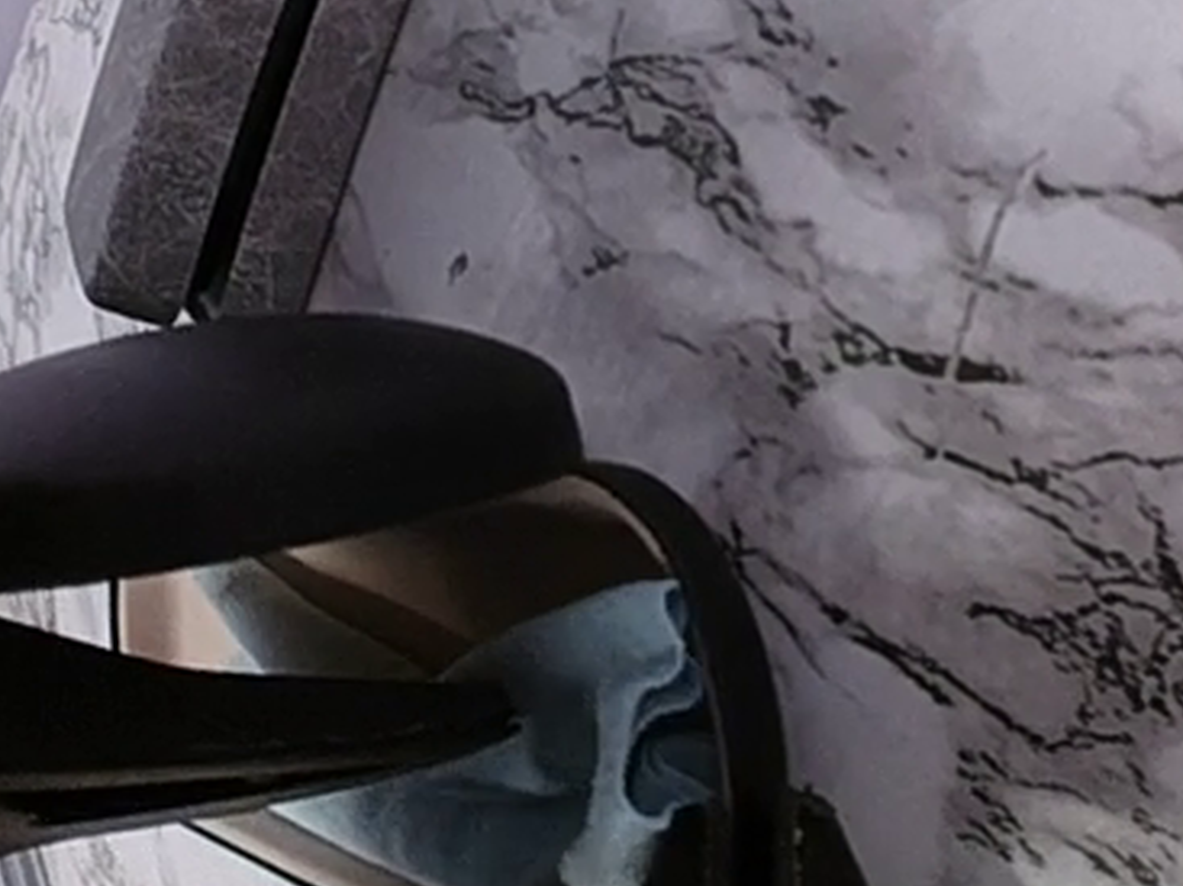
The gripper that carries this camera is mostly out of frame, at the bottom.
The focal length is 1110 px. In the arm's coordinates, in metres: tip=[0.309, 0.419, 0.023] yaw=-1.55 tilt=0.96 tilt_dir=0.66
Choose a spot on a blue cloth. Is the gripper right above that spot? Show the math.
Blue cloth: at (562, 810)
Where the gripper would land: (752, 852)
Gap right in the image: about -0.029 m
Gap up in the image: about 0.000 m
Image right, in the arm's axes = (cos(yaw), sin(yaw)) = (cos(-1.55), sin(-1.55)) = (0.021, -1.000)
Image up, in the arm's axes = (-sin(yaw), cos(yaw)) = (1.000, 0.021)
Move = gap right * image right + gap up * image up = -0.029 * (0.021, -1.000) + 0.000 * (1.000, 0.021) = (-0.001, 0.029) m
Target = tip + move = (0.309, 0.419) + (-0.001, 0.029) = (0.308, 0.448) m
Distance to move = sqrt((-0.001)^2 + 0.029^2) = 0.029 m
Lined up (within 0.02 m)? 0.029 >= 0.02, so no
